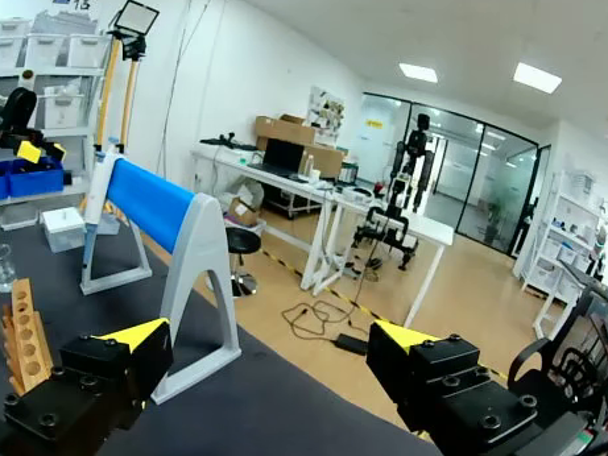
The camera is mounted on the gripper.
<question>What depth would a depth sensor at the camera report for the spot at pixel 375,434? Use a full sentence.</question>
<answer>The spot at pixel 375,434 sits 0.31 m from the camera.</answer>
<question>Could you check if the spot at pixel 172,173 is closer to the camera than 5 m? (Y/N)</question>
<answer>Y.</answer>
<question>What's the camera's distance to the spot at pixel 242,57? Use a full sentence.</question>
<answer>From the viewpoint of this photo, the spot at pixel 242,57 is 2.75 m away.</answer>
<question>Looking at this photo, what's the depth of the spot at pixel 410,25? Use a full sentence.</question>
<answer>The spot at pixel 410,25 lies at roughly 2.32 m from the camera.</answer>
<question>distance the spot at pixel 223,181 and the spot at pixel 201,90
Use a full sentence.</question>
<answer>distance from the spot at pixel 223,181 to the spot at pixel 201,90 is roughly 1.11 m</answer>
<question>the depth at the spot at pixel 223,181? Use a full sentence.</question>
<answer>Seen from the camera, the spot at pixel 223,181 lies at a depth of 3.17 m.</answer>
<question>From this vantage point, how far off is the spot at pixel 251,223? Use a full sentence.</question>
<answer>The photo places the spot at pixel 251,223 at a depth of 2.38 m.</answer>
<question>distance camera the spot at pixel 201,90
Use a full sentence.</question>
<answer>The depth of the spot at pixel 201,90 is 2.53 m.</answer>
